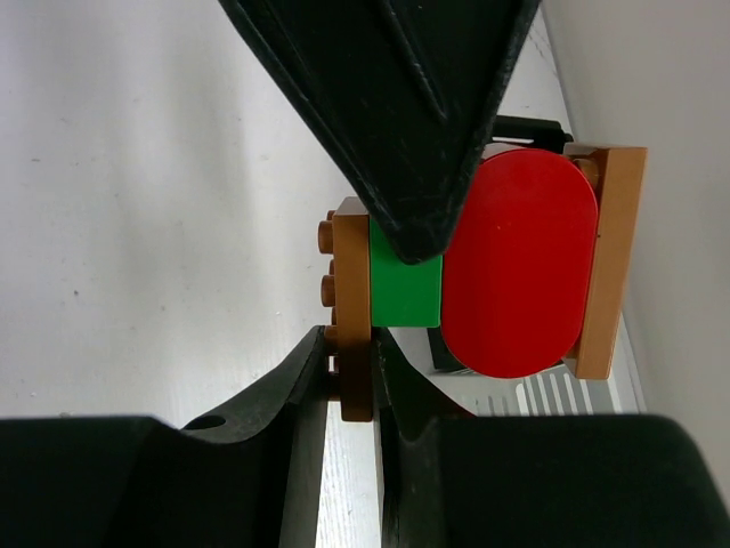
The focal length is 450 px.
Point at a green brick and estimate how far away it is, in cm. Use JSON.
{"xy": [404, 290], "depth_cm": 12.0}
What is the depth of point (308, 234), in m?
0.340
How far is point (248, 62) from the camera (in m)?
0.348
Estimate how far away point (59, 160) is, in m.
0.278
